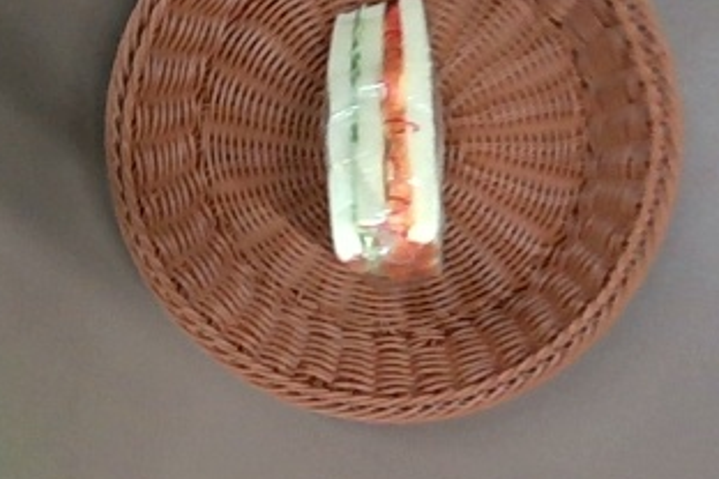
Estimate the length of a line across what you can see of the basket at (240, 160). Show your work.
Actual size: about 29.3 cm
Edge pixels: (107, 135), (680, 135)
Size in pixels = 680 - 107 = 573 px
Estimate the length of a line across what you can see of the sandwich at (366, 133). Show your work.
Actual size: about 5.3 cm
Edge pixels: (326, 133), (439, 133)
Size in pixels = 439 - 326 = 113 px
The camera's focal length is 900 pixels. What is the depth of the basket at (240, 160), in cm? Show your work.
Depth = focal length * actual size / size in pixels = 900 * 29.3 / 573 = 46.0 cm
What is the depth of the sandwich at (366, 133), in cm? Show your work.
Depth = focal length * actual size / size in pixels = 900 * 5.3 / 113 = 42.2 cm
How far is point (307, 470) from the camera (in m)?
0.569
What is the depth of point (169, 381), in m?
0.563
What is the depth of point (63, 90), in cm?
52.3
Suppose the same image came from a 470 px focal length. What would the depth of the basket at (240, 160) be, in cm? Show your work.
Depth = focal length * actual size / size in pixels = 470 * 29.3 / 573 = 24.0 cm
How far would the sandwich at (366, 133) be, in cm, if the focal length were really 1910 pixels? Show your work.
Depth = focal length * actual size / size in pixels = 1910 * 5.3 / 113 = 89.6 cm
